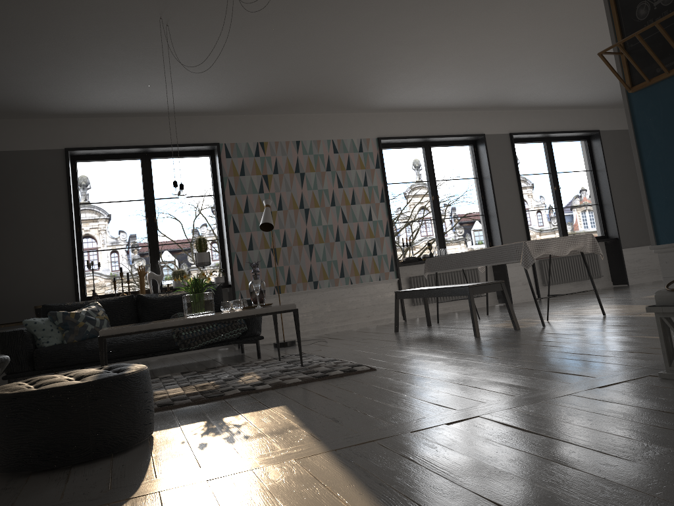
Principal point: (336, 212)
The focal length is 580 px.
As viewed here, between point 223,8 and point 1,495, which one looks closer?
point 1,495

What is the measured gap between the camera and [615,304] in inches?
255

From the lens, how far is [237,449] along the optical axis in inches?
92.8

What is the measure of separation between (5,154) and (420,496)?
21.9 feet

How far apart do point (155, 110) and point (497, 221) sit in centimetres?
514

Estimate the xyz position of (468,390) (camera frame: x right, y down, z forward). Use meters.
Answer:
(0.66, 0.89, 2.93)

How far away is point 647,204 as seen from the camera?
9.97 ft

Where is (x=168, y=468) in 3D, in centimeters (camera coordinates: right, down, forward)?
(-64, 97, 222)

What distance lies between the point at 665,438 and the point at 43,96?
6378 millimetres

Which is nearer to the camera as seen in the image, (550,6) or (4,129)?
(550,6)

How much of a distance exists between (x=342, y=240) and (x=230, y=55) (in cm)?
311

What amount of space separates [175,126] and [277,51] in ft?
7.22

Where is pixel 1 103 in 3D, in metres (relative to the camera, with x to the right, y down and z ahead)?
(-3.61, -1.18, 6.26)

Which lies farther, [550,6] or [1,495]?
[550,6]

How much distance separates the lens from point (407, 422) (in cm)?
244

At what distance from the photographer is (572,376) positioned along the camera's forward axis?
9.63 ft

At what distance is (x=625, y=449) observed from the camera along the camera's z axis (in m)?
1.77

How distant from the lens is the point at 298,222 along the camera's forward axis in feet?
25.5

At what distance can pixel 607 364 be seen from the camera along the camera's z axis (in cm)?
313

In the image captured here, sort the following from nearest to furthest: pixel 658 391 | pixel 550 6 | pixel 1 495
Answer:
pixel 1 495 → pixel 658 391 → pixel 550 6

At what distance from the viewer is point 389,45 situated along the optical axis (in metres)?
6.07

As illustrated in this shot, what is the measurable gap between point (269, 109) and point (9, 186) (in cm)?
321

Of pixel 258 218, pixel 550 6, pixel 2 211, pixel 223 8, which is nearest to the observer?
pixel 223 8
